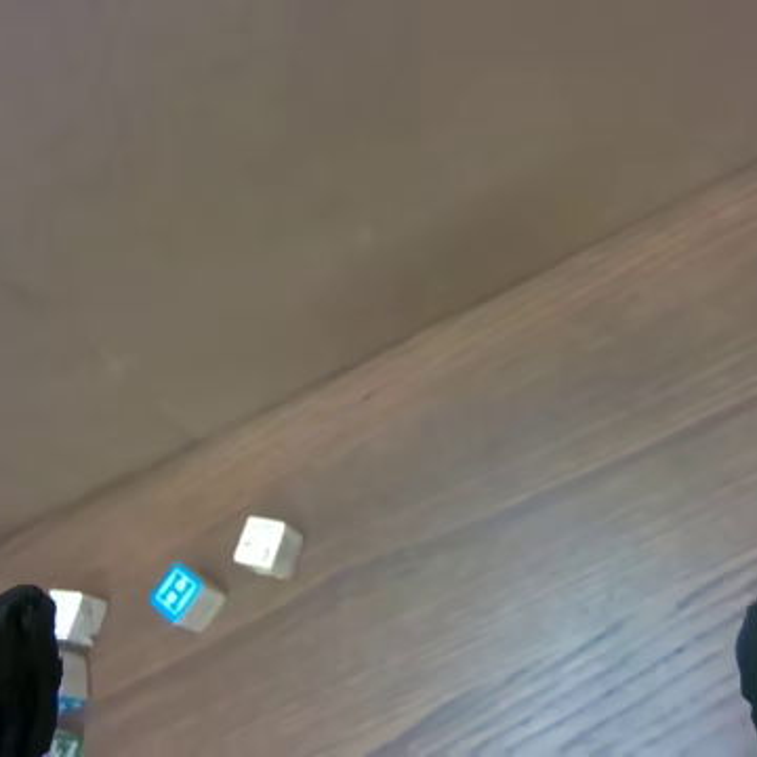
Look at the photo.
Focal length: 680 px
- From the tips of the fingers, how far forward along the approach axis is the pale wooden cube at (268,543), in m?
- Around 0.287 metres
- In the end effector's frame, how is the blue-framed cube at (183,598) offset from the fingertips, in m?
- Left by 0.152 metres, down by 0.245 metres, forward by 0.270 metres
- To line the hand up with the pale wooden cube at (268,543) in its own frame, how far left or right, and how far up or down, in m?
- Left by 0.098 metres, down by 0.213 metres
